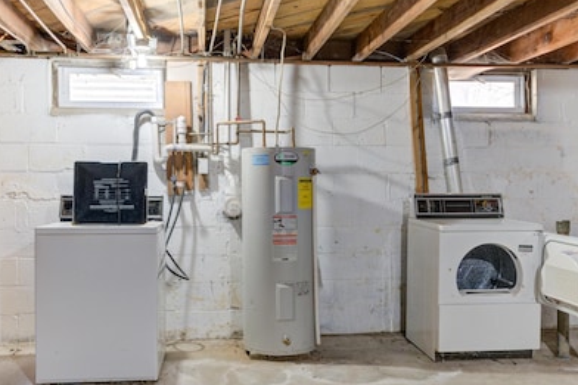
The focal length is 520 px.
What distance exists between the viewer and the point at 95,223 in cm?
286

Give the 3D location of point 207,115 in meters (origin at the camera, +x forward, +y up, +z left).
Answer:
(3.73, 0.55, 0.59)

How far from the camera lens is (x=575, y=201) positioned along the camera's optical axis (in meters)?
4.10

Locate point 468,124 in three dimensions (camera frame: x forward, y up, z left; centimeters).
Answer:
(402, 52, -137)

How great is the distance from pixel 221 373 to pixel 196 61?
214 cm

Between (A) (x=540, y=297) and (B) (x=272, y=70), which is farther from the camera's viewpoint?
(B) (x=272, y=70)

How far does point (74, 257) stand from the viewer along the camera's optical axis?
278 cm

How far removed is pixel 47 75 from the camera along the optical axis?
359cm

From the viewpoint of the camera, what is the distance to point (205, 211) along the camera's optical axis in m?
3.72

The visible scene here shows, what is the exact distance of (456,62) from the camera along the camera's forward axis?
3.90m

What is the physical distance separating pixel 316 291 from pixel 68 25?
217cm

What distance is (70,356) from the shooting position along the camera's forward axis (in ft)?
9.22

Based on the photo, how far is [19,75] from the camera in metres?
3.56

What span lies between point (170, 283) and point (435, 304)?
1.82 metres

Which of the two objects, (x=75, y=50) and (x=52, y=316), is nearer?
(x=52, y=316)

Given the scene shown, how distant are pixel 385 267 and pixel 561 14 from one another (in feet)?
6.54

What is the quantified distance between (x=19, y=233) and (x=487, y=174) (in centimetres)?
345

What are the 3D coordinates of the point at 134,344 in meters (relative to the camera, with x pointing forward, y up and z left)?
(2.84, -0.85, 0.86)

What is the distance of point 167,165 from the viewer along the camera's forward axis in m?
3.68

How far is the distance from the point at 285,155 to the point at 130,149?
46.3 inches

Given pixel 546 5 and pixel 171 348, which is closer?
pixel 546 5
